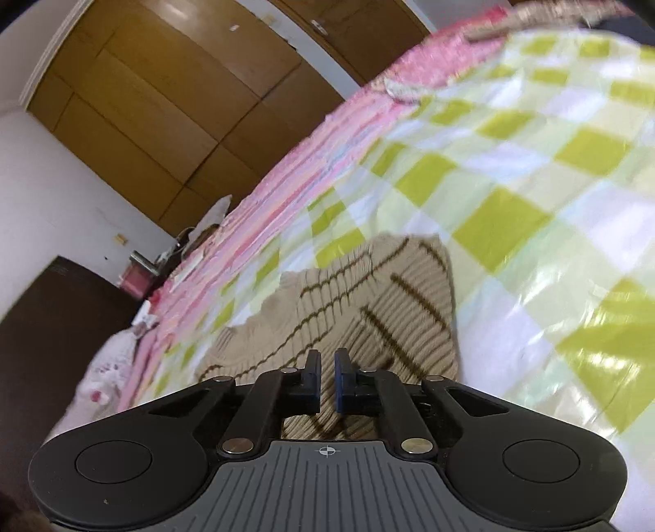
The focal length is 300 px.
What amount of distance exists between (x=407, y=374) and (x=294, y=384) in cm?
7.0

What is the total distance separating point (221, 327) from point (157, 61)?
2.20 metres

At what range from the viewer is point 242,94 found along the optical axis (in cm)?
176.2

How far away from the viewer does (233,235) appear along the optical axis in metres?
0.84

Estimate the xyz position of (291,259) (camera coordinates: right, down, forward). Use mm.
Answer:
(-45, -30, 375)

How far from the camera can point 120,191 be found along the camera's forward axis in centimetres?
196.4

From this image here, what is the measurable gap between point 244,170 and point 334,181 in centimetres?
182.1

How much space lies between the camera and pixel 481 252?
0.571 feet

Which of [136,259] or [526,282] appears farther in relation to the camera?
[136,259]

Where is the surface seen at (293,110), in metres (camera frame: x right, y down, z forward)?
(-0.240, -1.206, 1.886)

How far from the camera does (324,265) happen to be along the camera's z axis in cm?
30.3

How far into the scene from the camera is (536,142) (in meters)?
0.20

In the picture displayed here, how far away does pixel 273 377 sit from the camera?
9.2 cm

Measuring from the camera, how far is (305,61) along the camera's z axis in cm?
170.6

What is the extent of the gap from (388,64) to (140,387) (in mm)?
2892

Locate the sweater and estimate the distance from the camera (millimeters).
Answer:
(369, 295), 208 millimeters

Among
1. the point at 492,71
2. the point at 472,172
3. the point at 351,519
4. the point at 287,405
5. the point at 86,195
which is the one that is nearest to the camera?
the point at 351,519

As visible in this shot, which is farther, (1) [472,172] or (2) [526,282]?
(1) [472,172]
